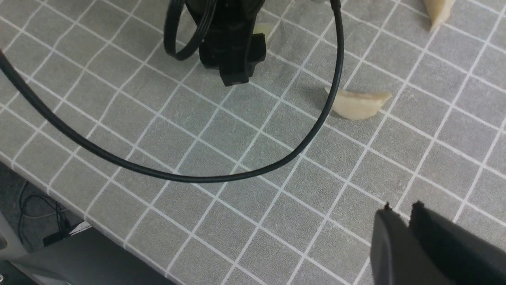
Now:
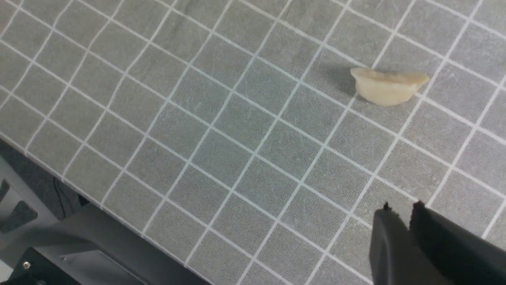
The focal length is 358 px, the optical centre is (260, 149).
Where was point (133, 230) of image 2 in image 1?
[115, 239]
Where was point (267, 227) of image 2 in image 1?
[249, 233]
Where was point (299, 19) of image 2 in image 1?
[280, 47]
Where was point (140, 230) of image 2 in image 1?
[123, 238]
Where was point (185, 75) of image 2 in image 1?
[175, 92]
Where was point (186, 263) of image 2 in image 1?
[168, 271]
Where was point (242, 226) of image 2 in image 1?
[225, 231]
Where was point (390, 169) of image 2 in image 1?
[361, 176]
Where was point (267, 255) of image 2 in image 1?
[248, 259]
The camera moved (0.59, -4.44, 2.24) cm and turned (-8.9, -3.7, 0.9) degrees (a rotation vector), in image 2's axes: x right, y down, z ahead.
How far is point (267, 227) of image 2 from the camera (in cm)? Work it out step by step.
Same point in image 1: (249, 233)
Lens distortion: small
Corrected for the turn = (249, 233) rotated by (8.9, 3.7, -0.9) degrees = (273, 176)
Parallax in y = 176 − 227 = -51 px
Pixels from centre = 176 − 149 = 27 px
Depth = (focal length × move down − pixels from centre × move ahead) / parallax = (358 × (-4.44) − 27 × 2.24) / (-51) = (-1589.52 − 60.48) / (-51) = -1650 / (-51) = 32.4 cm
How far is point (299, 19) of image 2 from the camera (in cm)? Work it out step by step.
Same point in image 1: (280, 47)
Lens distortion: small
Corrected for the turn = (280, 47) rotated by (8.9, 3.7, -0.9) degrees = (303, -18)
Parallax in y = -18 − 19 = -37 px
Pixels from centre = -18 − 149 = -167 px
Depth = (focal length × move down − pixels from centre × move ahead) / parallax = (358 × (-4.44) − (-167) × 2.24) / (-37) = (-1589.52 − (-374.08)) / (-37) = -1215.44 / (-37) = 32.8 cm
